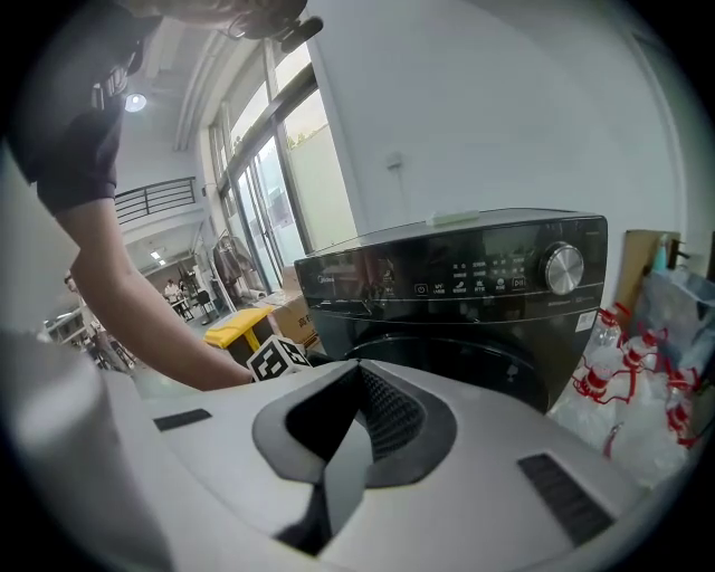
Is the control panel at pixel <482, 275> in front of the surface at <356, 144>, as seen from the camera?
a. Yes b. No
a
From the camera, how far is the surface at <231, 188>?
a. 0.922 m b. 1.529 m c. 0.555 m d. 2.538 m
d
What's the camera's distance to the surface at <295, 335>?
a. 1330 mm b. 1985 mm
a
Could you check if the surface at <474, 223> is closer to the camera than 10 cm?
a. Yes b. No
b
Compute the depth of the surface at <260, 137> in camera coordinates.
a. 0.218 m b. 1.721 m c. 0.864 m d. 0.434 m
b
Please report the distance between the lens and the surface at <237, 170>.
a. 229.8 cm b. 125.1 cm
a
